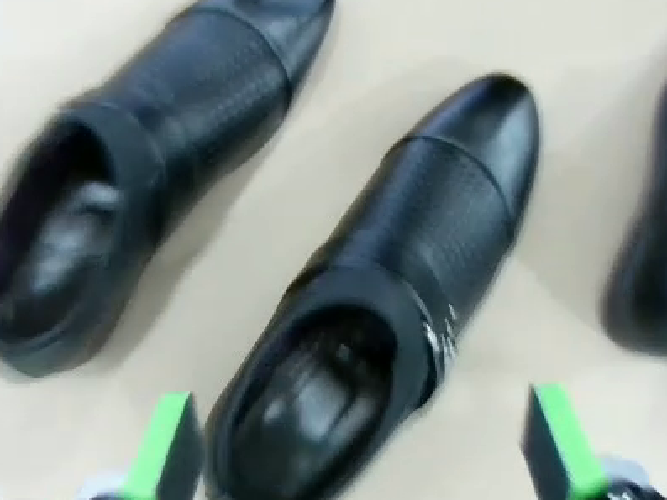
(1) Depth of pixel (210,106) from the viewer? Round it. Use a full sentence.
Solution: The range from the camera to pixel (210,106) is 10 inches.
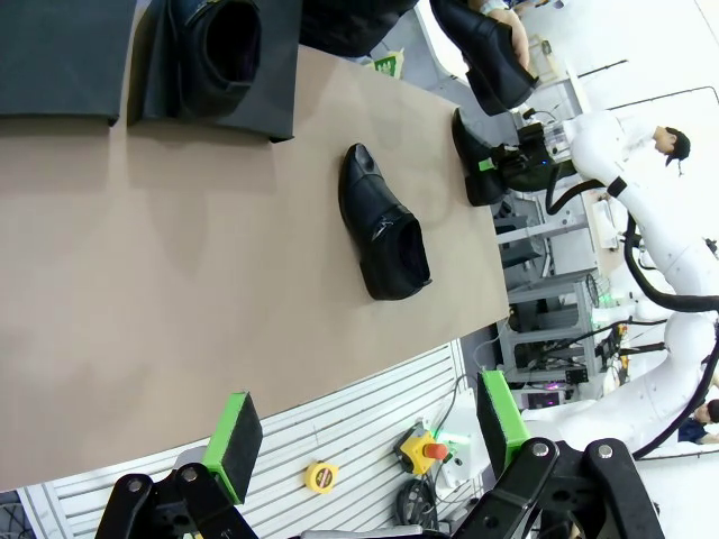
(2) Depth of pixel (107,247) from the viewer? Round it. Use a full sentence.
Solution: The range from the camera to pixel (107,247) is 16 inches.
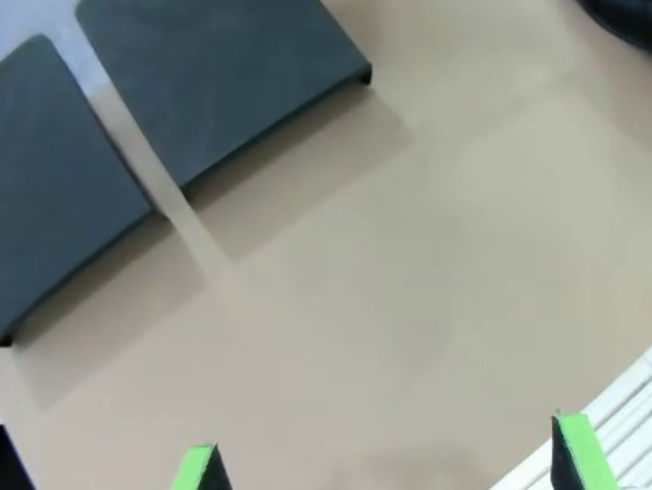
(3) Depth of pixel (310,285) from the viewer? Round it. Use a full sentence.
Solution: The range from the camera to pixel (310,285) is 21 inches.
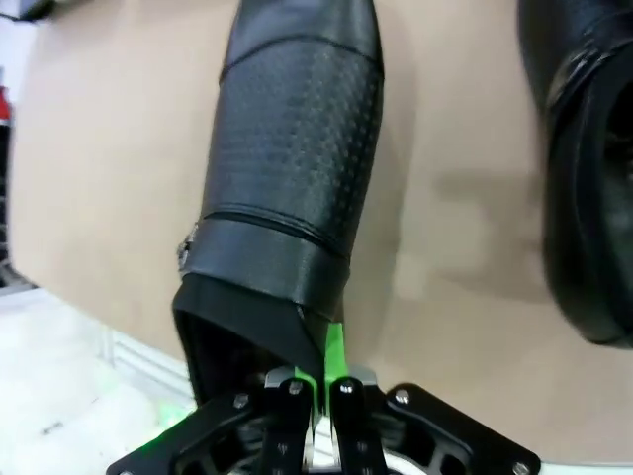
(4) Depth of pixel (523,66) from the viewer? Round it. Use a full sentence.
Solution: The range from the camera to pixel (523,66) is 7 inches.
